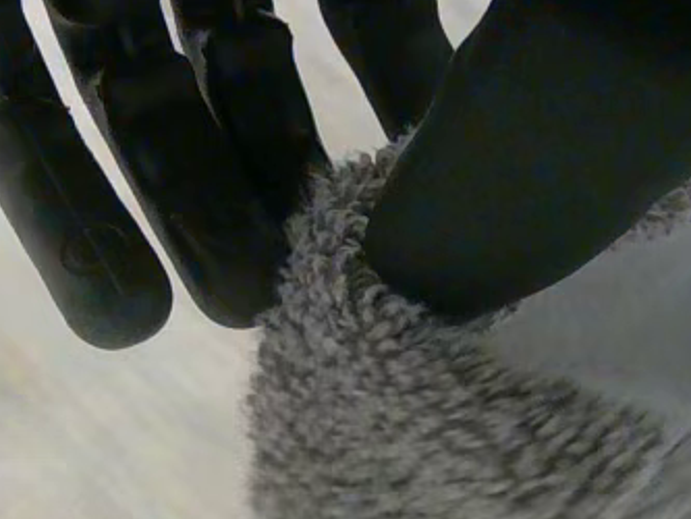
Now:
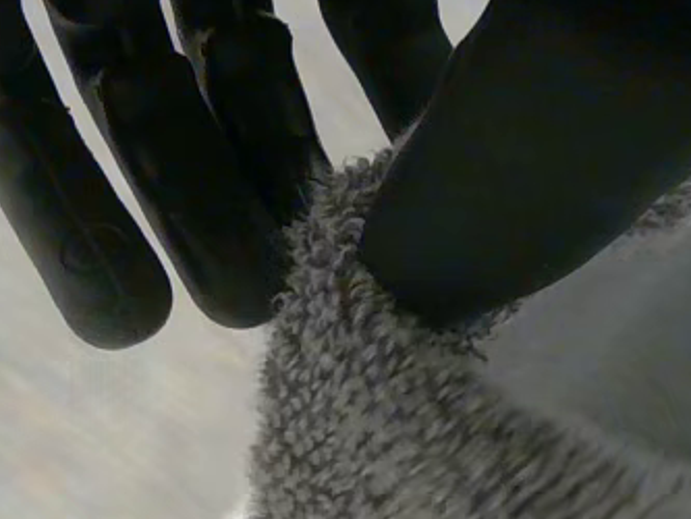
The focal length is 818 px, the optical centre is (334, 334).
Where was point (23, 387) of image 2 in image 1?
out of view
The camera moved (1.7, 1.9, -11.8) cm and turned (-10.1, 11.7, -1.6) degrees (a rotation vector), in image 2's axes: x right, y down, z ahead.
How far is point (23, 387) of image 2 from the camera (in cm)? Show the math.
Match in image 1: out of view, so can't triangulate
Depth by eye ≈ 68.7 cm
